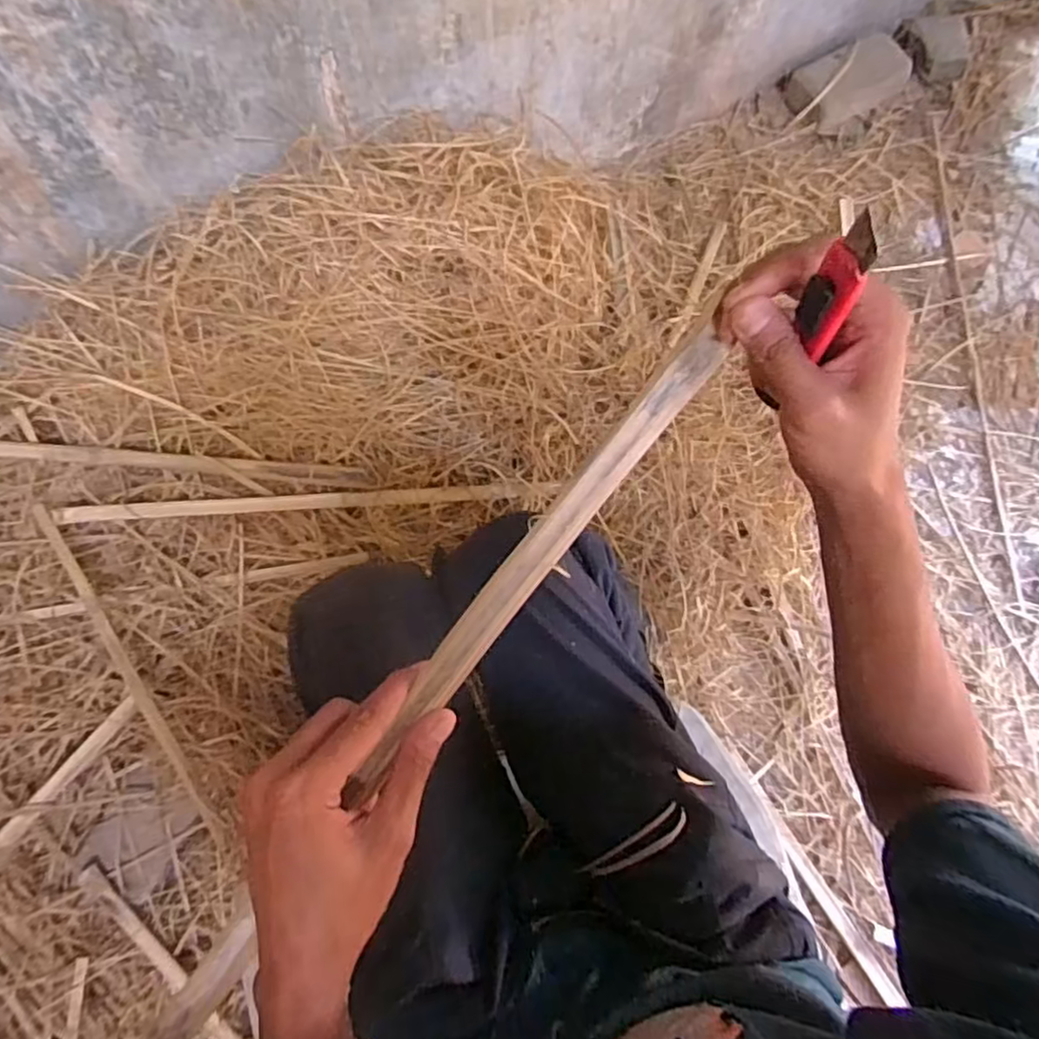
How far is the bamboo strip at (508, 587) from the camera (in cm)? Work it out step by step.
Endpoints: (716, 334), (341, 801)
True size: about 31.6 cm
Size in pixels = sqrt((716 - 341)^2 + (801 - 334)^2) = 599 px
Focal length: about 670 px
Depth = focal length * true size / size in pixels = 670 * 31.6 / 599 = 35.3 cm
